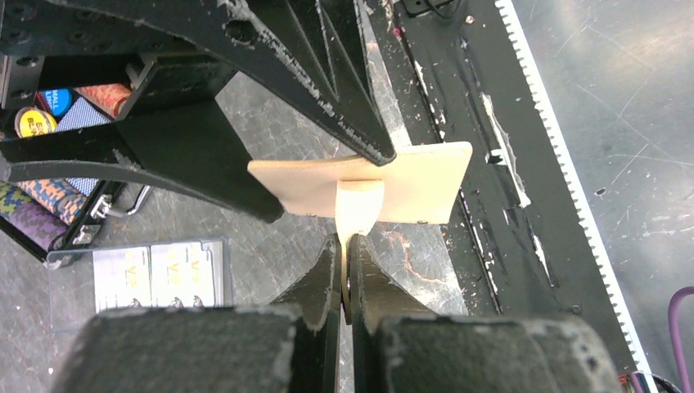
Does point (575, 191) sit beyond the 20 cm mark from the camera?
Yes.
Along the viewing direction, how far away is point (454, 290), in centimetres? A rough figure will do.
About 41 cm.
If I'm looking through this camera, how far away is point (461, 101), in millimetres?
Roughly 417 mm.
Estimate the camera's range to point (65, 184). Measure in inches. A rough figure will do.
Its depth is about 18 in.
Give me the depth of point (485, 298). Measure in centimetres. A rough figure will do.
Looks like 41 cm.
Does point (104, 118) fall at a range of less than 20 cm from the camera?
No.
